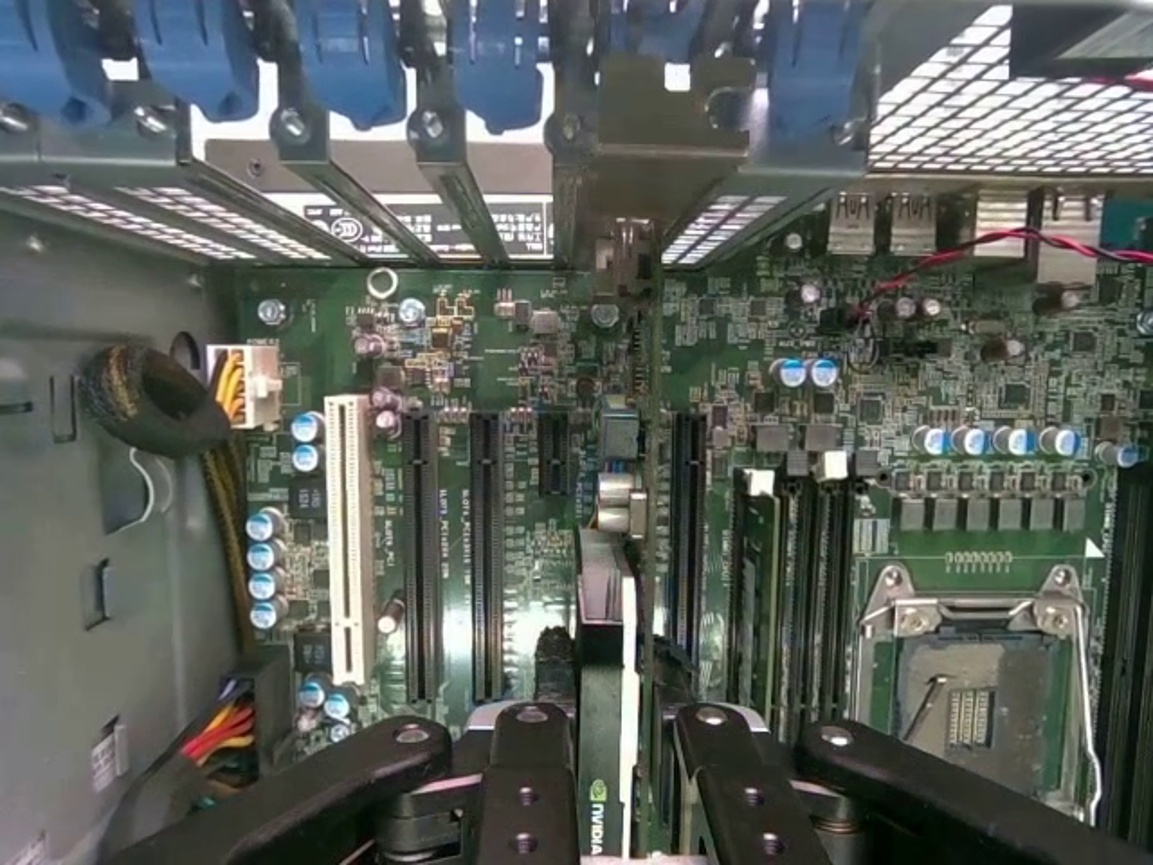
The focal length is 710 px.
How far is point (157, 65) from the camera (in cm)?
9.1
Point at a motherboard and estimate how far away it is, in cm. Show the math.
Pixel: (854, 505)
Endpoints: (250, 499), (1110, 540)
Apparent size = √((1110 - 250)² + (540 - 499)²) = 861 px
Physical size ≈ 27.3 cm
Depth = focal length · physical size / apparent size = 710 · 27.3 / 861 = 22.5 cm
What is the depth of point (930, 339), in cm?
21.1
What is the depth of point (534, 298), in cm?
21.4
